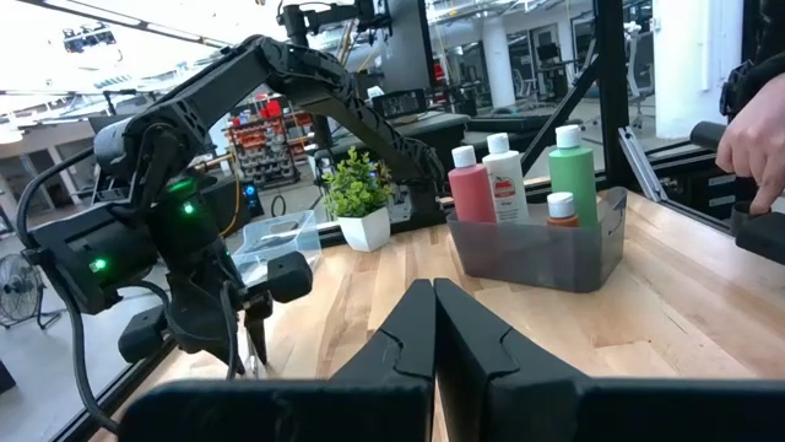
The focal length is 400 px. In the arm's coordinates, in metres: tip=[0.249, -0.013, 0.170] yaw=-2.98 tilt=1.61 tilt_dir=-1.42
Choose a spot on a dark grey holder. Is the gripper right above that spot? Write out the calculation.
Dark grey holder: pixel (532, 253)
Going straight down, the gripper lands: below the image
Offset right in the image ≈ 0.115 m
Offset up in the image ≈ 0.326 m
Image right, in the arm's axes = (cos(yaw), sin(yaw)) = (cos(-2.98), sin(-2.98)) = (-0.987, -0.161)
Image up, in the arm's axes = (-sin(yaw), cos(yaw)) = (0.161, -0.987)
Move = offset right * image right + offset up * image up = 0.115 * (-0.987, -0.161) + 0.326 * (0.161, -0.987) = (-0.061, -0.340) m
Target = tip + move = (0.249, -0.013) + (-0.061, -0.340) = (0.188, -0.353) m
Length of the move = sqrt((-0.061)^2 + (-0.340)^2) = 0.345 m
Lined up (within 0.02 m)? 0.345 >= 0.02, so no
